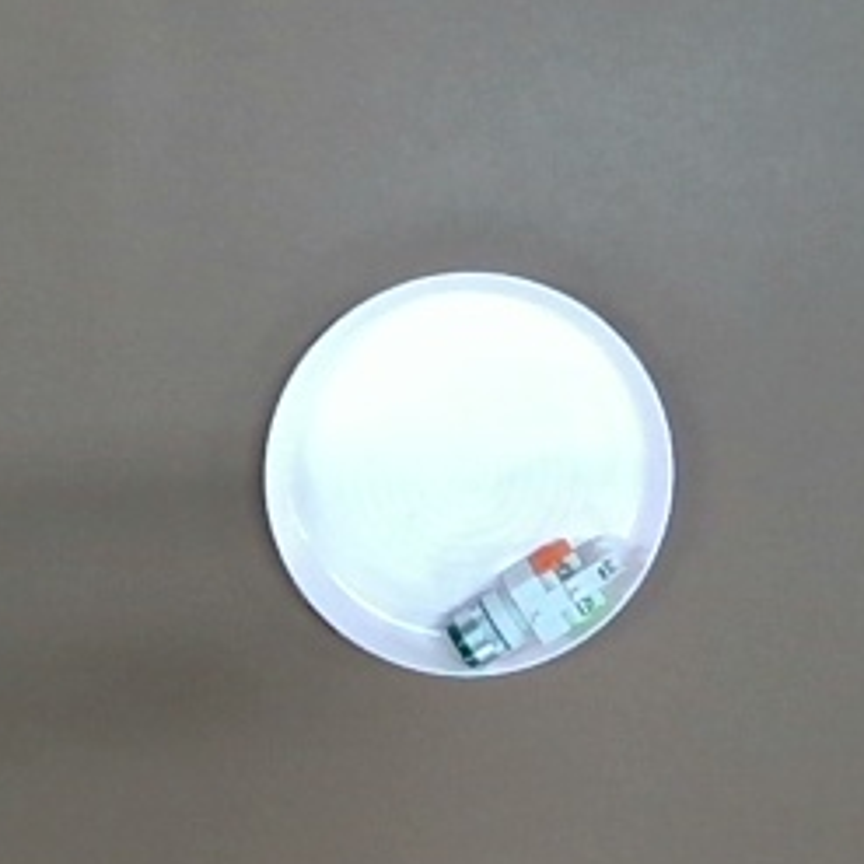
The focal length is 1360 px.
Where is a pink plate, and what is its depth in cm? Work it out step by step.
Location: (466, 438)
Opposite edges: (264, 475), (673, 475)
Apparent size = 673 - 264 = 409 px
Physical size ≈ 18.6 cm
Distance from the camera = focal length · physical size / apparent size = 1360 · 18.6 / 409 = 61.8 cm
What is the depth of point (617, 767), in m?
0.65
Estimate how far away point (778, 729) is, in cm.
64.3
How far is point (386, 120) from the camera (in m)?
0.61
